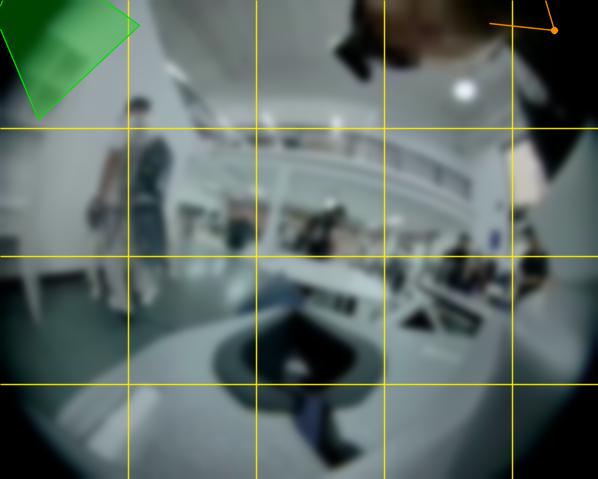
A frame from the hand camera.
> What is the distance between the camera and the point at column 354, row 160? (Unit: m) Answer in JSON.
{"estimate_m": 2.74}
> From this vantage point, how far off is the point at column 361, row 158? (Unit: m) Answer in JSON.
{"estimate_m": 3.09}
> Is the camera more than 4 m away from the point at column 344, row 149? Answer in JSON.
{"estimate": false}
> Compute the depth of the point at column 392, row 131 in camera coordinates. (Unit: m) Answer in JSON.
{"estimate_m": 2.98}
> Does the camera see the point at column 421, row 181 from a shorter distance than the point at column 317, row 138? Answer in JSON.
{"estimate": true}
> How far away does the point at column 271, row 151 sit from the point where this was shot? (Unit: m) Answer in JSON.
{"estimate_m": 3.08}
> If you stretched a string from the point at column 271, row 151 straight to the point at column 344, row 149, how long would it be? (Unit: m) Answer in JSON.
{"estimate_m": 1.80}
